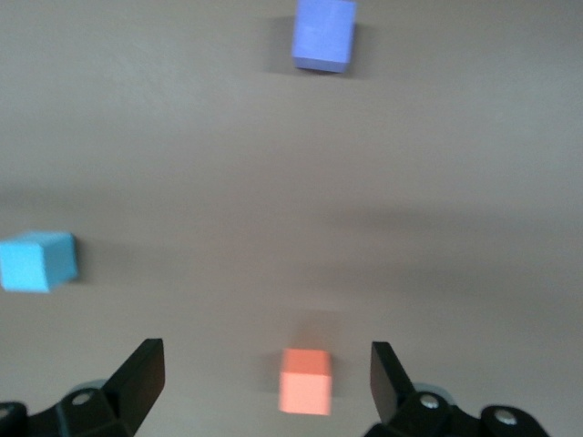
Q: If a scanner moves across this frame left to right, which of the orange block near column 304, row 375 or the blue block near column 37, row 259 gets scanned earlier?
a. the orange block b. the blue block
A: b
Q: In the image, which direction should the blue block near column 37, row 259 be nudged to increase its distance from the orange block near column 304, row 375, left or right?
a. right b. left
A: b
